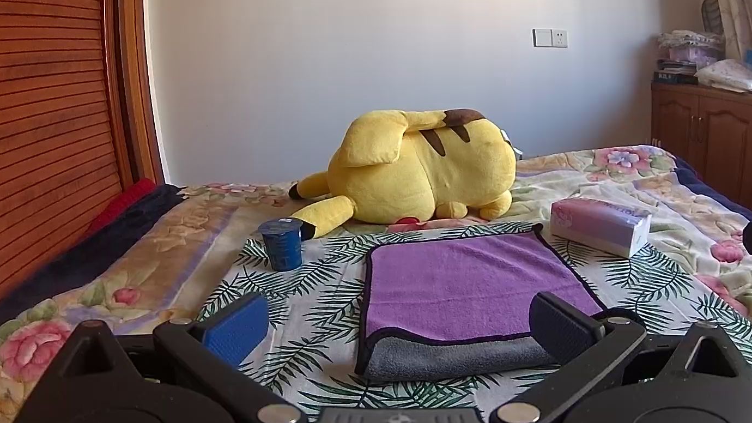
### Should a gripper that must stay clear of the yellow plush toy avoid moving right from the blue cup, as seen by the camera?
yes

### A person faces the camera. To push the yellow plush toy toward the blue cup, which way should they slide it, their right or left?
right

